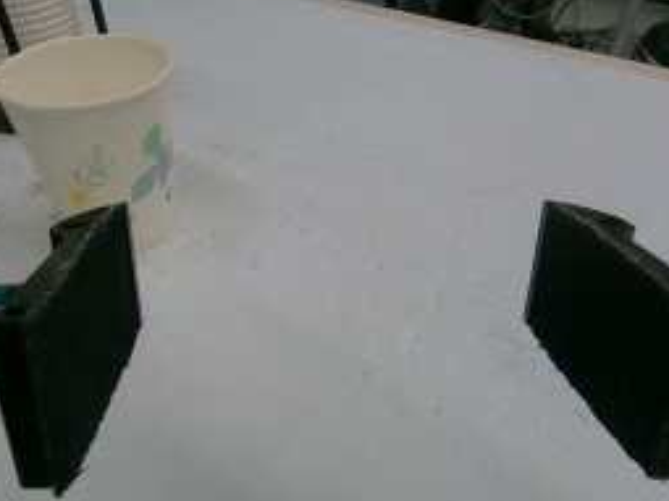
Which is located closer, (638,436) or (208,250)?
(638,436)

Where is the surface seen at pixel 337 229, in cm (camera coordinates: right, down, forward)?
(0.1, -1.0, 27.9)

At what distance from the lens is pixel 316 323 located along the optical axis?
233 mm

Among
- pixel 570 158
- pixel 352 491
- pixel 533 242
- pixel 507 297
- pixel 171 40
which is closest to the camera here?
pixel 352 491

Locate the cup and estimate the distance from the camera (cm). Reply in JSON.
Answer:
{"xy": [90, 124], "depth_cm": 20.9}

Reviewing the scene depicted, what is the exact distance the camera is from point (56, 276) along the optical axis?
0.079 meters

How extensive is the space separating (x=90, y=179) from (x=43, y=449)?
0.175 metres

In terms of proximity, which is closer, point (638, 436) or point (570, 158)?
point (638, 436)

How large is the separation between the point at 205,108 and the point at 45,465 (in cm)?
32.6

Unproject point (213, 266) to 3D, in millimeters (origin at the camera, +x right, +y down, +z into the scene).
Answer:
(-55, 7, 257)

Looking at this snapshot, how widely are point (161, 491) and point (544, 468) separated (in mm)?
125

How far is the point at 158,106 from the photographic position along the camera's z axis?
0.738ft

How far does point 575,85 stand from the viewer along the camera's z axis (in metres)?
0.404

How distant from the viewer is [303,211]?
0.954 feet

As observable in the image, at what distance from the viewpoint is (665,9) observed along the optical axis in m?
2.131

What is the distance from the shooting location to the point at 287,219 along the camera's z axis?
0.285m

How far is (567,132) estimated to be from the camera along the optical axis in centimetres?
35.6

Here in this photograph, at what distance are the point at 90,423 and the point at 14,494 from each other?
12.1cm
